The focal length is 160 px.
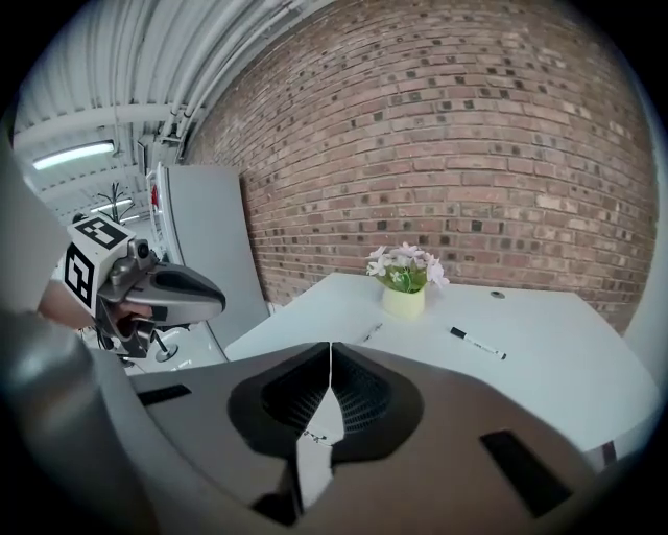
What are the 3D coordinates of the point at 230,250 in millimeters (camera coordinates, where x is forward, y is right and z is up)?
(1053, -756, 120)

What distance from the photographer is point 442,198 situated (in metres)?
0.52

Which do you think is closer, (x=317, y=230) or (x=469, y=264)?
(x=469, y=264)

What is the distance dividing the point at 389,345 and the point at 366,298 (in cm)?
23.6

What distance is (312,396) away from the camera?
80 millimetres

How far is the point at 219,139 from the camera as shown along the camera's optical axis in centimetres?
115.8

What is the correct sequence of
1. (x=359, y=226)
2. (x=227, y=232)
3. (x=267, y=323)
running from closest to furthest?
(x=267, y=323)
(x=359, y=226)
(x=227, y=232)

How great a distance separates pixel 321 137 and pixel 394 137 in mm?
369

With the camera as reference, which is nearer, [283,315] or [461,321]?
[461,321]

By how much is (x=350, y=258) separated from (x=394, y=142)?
58.2 centimetres

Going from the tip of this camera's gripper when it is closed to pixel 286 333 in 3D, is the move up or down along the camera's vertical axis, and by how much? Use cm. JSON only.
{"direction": "down", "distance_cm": 14.4}

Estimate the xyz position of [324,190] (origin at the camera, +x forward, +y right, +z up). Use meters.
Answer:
(0.782, -0.041, 0.398)

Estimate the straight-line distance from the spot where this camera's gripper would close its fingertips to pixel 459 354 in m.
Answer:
0.37

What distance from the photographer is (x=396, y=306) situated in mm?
439

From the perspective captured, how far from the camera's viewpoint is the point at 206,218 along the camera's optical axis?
86.9 cm

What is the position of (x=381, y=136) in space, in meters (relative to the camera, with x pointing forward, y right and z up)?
(0.548, 0.213, 0.558)

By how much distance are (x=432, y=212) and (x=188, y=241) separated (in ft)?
4.37

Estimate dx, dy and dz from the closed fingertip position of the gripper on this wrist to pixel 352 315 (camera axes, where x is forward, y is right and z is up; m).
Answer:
(0.380, 0.072, -0.102)

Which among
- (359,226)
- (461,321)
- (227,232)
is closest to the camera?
(461,321)

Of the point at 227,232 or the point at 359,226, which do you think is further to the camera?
the point at 227,232

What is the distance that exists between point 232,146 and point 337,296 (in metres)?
1.58

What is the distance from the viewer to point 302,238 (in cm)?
96.9

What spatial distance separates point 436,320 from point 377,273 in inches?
8.91

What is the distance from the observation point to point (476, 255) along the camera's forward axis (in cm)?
50.6

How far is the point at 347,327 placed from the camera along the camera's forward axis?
43.2 cm

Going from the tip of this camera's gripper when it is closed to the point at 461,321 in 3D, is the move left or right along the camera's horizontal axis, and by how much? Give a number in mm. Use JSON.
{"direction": "right", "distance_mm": 382}

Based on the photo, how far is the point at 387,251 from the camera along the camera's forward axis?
2.332 feet
